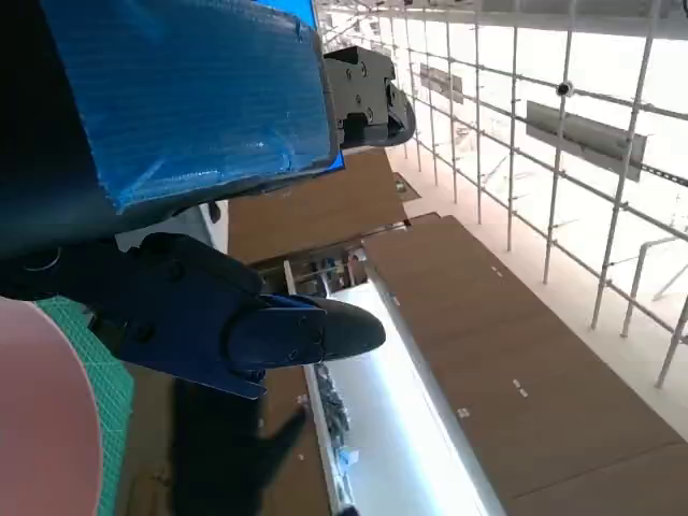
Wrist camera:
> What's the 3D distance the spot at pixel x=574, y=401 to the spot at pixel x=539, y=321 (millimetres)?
582
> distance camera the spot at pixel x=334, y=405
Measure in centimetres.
264.6
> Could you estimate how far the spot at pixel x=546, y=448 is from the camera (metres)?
1.842
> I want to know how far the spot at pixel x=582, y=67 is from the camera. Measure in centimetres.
258.2
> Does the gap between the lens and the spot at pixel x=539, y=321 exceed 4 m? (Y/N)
N.
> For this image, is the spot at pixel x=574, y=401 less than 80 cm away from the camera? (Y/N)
N.
